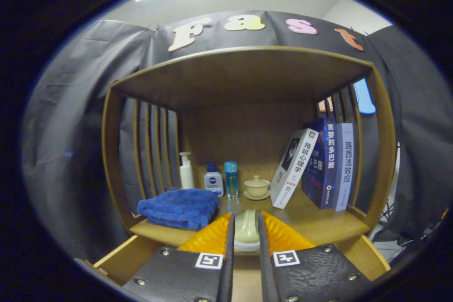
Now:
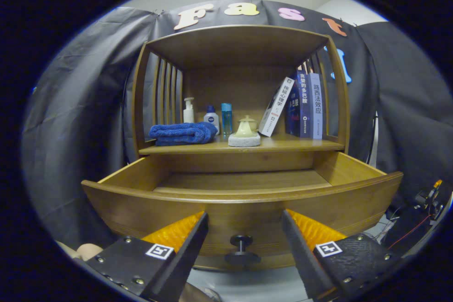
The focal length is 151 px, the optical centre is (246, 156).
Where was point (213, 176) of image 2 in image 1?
hidden
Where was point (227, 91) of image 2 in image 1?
[233, 137]
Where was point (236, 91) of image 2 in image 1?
[243, 138]
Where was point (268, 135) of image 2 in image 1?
[281, 207]
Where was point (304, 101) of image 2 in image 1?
[331, 165]
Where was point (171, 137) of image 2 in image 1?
[162, 221]
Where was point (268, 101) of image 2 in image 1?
[282, 153]
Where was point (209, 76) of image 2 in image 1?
[209, 118]
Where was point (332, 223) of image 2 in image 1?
out of view
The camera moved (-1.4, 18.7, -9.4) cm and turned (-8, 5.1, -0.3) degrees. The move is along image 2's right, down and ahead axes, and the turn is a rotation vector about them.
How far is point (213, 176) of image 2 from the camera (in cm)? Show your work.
In image 1: hidden, so can't triangulate
Depth ~ 46.1 cm
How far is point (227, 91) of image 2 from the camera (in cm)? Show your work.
In image 1: (233, 137)
Lens distortion: too large to triangulate
Depth ~ 62.4 cm
